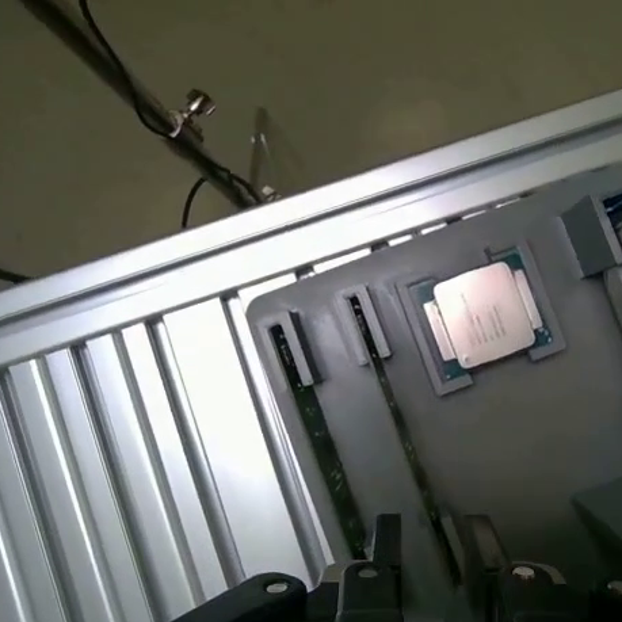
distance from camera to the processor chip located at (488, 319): 24.6 cm
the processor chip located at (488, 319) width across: 3.8 cm
